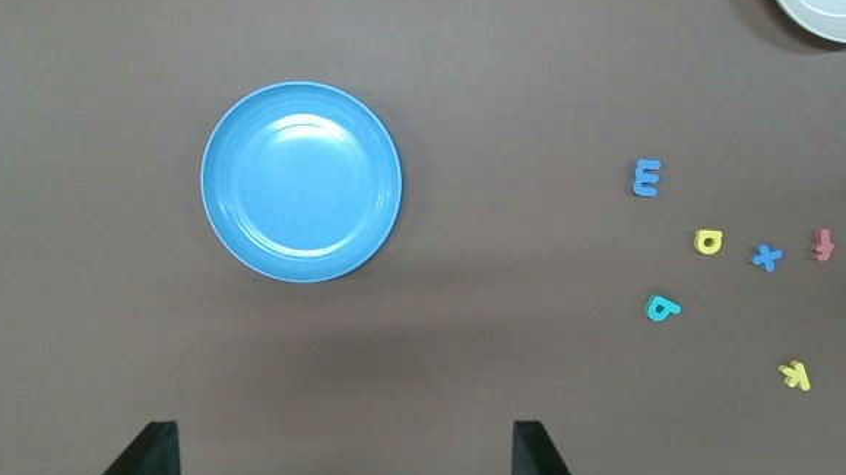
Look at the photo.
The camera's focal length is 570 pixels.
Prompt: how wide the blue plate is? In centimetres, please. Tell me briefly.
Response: Probably around 19.7 cm.

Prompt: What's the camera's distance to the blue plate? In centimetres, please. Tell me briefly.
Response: Around 57.2 cm.

